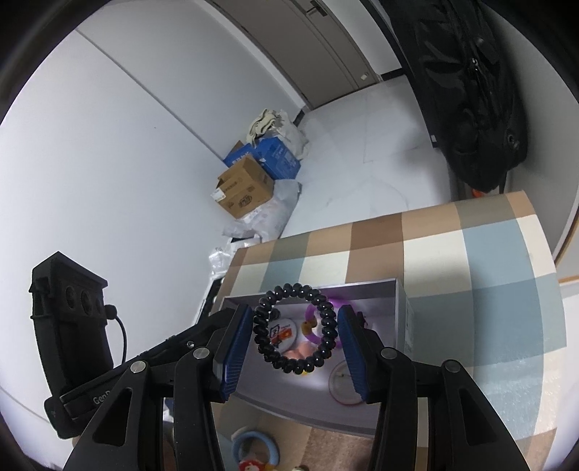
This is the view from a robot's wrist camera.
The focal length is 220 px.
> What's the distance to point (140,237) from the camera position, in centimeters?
The depth is 83.6 cm.
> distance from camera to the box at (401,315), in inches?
The box at (401,315) sits about 4.8 in away.
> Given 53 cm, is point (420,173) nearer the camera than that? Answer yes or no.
No.
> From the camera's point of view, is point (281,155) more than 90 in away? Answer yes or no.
No.
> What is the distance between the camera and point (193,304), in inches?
I'd say 40.0 in.
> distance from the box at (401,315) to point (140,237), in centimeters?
Approximately 105.3 cm.
